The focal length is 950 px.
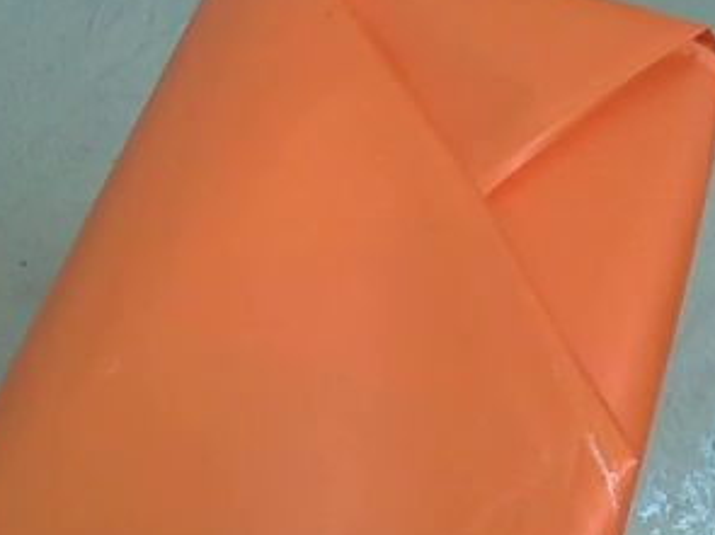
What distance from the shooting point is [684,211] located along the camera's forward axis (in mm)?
119

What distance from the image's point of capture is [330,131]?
0.373 ft

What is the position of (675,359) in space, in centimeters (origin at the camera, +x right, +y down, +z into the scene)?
(9.8, 2.8, 28.7)

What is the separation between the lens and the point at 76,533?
92mm

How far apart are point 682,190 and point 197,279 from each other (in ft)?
0.20

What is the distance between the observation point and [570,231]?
113 mm

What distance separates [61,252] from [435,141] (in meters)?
0.17

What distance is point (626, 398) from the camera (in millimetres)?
106

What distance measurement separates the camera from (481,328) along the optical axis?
0.10 m

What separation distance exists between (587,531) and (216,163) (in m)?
0.06

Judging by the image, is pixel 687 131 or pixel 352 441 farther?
pixel 687 131

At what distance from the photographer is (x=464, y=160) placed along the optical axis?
11.3 cm

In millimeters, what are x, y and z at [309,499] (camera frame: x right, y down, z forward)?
(-5, 24, 95)

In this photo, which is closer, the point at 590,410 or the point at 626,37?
the point at 590,410

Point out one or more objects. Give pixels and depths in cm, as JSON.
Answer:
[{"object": "orange paper", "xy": [590, 228], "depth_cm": 11.4}, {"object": "gift box", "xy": [323, 398], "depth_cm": 10.0}]

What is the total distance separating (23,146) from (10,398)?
0.19 meters

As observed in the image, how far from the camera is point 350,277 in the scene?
4.16 inches
